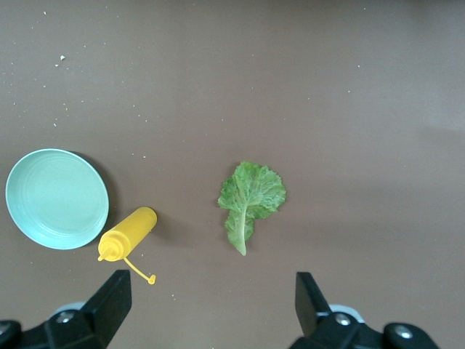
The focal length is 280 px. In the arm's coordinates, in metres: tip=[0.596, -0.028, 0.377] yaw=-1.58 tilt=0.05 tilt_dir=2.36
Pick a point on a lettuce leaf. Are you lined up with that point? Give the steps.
Lettuce leaf: pixel (249, 195)
Spot straight below the gripper: (234, 177)
Error right in the image ≈ 0.028 m
Error up in the image ≈ -0.033 m
Image right, in the arm's axes = (cos(yaw), sin(yaw)) = (cos(-1.58), sin(-1.58)) = (-0.009, -1.000)
Image up, in the arm's axes = (-sin(yaw), cos(yaw)) = (1.000, -0.009)
Move = error right × image right + error up × image up = 0.028 × (-0.009, -1.000) + (-0.033) × (1.000, -0.009) = (-0.033, -0.028) m
New position = tip + move = (0.596, -0.028) + (-0.033, -0.028) = (0.563, -0.056) m
Distance to move = √((-0.033)² + (-0.028)²) = 0.043 m
Lined up (within 0.02 m)? 0.043 ≥ 0.02, so no
